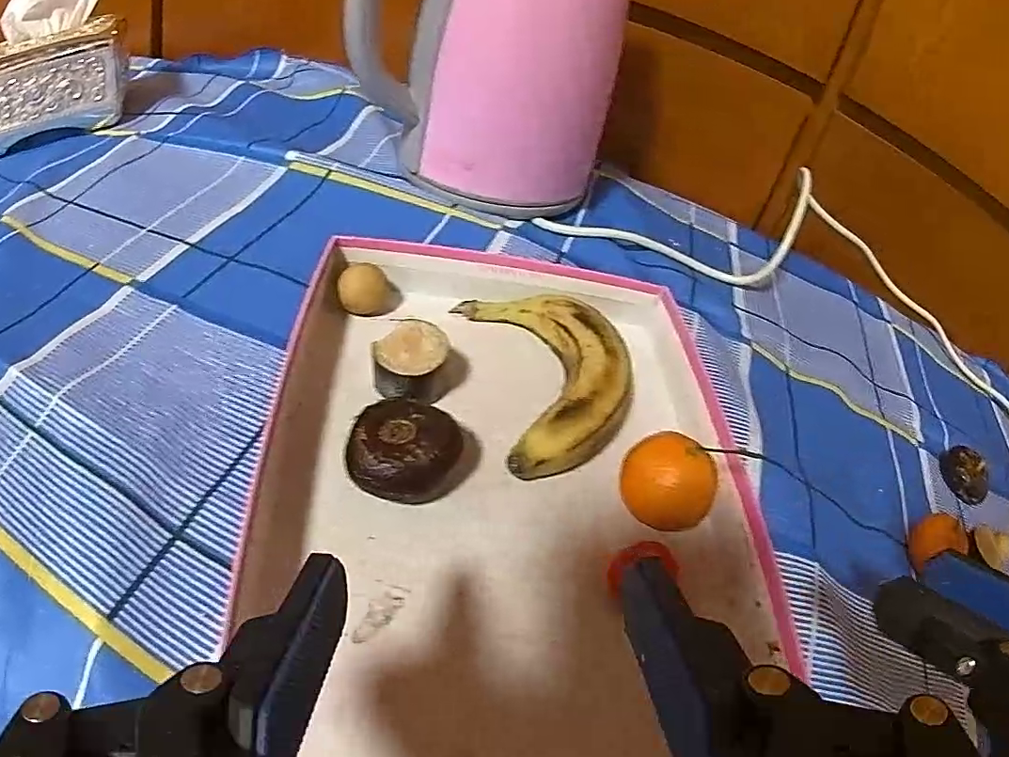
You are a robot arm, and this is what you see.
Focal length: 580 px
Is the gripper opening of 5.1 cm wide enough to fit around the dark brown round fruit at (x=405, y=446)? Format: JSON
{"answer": true}
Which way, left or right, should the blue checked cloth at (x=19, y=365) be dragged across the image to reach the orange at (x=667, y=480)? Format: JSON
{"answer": "right"}
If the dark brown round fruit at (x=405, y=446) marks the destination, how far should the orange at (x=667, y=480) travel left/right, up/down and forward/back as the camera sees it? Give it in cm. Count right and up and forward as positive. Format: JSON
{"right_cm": -9.8, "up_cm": 1.4, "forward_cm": -0.8}
